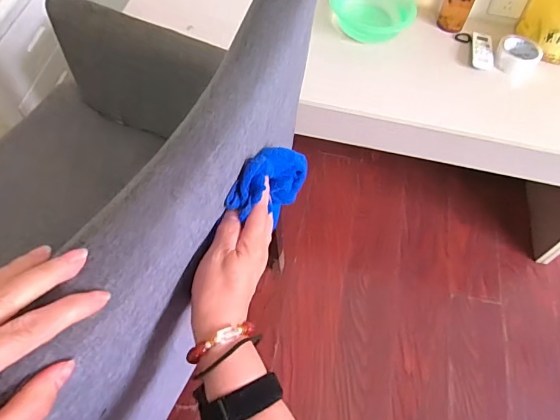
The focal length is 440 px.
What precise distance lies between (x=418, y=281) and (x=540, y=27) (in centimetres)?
72.4

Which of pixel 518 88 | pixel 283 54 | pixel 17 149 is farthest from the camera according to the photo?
pixel 518 88

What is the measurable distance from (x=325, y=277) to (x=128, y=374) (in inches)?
34.99

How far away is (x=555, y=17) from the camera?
36.91 inches

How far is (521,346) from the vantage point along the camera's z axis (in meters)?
1.16

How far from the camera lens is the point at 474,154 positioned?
1334 millimetres

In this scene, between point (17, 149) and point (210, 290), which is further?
point (17, 149)

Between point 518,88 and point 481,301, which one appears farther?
point 481,301

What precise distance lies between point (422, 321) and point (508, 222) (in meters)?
0.47

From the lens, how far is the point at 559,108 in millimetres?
1077

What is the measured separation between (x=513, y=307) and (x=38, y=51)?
1.51 m

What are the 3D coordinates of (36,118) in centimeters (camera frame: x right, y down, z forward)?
(-48.8, -18.8, 93.5)

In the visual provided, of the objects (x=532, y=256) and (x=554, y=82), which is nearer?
(x=554, y=82)

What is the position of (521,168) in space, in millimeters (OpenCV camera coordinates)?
(711, -124, 1224)

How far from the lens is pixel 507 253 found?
1281 millimetres

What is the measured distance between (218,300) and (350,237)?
97.5cm

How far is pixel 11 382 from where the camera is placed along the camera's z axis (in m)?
0.26

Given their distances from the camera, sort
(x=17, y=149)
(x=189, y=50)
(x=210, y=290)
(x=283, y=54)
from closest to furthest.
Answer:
(x=210, y=290)
(x=283, y=54)
(x=189, y=50)
(x=17, y=149)

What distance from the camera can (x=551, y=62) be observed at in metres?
1.01

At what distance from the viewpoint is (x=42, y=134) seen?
0.92 meters

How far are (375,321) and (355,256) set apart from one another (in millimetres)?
194

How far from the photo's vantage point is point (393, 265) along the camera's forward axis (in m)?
1.26

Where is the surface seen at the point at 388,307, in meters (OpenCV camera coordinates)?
(0.302, 0.268, 1.195)
